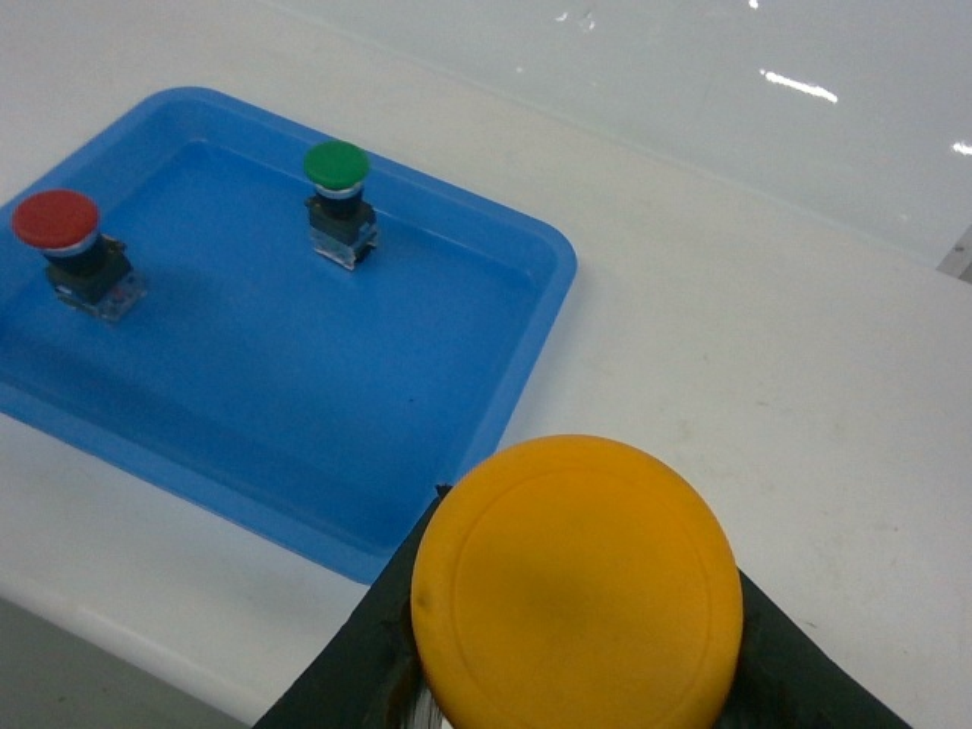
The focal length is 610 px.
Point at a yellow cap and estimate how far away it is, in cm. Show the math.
Pixel: (579, 599)
Endpoints: (413, 582), (738, 582)
Apparent size = 738 - 413 = 325 px
Physical size: about 3.7 cm
Depth = focal length * physical size / apparent size = 610 * 3.7 / 325 = 6.9 cm
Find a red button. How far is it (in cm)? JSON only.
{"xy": [55, 219], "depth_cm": 29.8}
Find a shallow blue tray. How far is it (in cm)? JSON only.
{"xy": [298, 394], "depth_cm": 34.6}
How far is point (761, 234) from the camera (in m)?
0.483
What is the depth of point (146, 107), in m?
0.412
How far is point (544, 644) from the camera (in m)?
0.063
